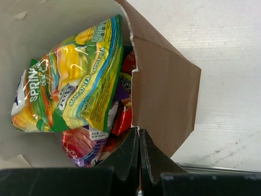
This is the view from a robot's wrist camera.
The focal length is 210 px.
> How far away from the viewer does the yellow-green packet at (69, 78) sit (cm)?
The yellow-green packet at (69, 78) sits about 19.6 centimetres away.
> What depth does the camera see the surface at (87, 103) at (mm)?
The depth is 181 millimetres.
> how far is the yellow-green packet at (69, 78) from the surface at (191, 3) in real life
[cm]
Close to 27.9 centimetres.
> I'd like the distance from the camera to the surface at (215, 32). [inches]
14.2 inches.
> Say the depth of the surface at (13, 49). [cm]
About 22.0 centimetres.
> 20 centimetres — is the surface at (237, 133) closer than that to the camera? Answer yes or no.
no
